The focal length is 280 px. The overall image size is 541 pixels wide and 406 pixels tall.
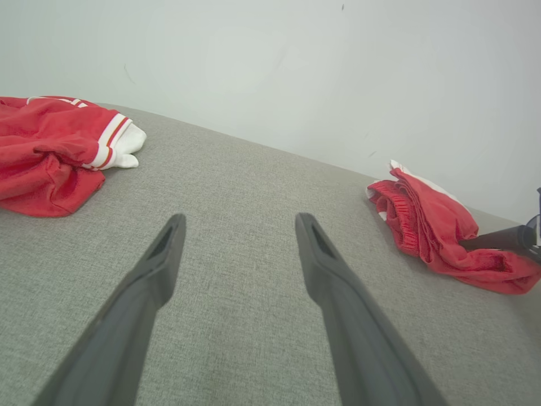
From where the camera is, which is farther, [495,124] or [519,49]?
[495,124]

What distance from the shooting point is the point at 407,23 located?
556 mm

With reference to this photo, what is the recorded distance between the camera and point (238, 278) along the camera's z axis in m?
0.22

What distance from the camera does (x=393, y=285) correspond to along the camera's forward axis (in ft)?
0.87

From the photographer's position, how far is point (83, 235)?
203 millimetres

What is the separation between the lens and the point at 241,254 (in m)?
0.24

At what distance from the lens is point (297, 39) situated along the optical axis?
566 millimetres

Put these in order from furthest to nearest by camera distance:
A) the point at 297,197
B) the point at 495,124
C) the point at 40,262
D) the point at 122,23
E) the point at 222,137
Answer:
the point at 495,124 > the point at 122,23 > the point at 222,137 > the point at 297,197 > the point at 40,262

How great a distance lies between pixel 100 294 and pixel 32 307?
41 millimetres

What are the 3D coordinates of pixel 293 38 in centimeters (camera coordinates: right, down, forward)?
(4.5, -33.0, 56.5)

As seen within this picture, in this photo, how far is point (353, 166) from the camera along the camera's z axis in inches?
27.26

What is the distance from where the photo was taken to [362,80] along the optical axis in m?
0.60

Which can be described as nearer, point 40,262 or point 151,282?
point 151,282

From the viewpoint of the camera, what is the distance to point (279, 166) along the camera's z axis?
1.344 feet

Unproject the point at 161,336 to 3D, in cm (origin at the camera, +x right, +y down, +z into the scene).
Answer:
(-7.1, 8.8, 16.7)

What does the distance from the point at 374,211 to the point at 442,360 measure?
189mm

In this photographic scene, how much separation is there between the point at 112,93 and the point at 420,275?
691mm

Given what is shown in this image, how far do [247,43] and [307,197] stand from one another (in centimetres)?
39.8

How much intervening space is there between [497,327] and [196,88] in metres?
0.63

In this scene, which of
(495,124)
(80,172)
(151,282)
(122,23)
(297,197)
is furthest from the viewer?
(495,124)

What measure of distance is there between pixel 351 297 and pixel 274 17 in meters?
0.61

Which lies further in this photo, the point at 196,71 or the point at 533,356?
the point at 196,71

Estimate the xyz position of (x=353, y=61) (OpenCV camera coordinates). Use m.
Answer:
(0.168, -0.288, 0.585)
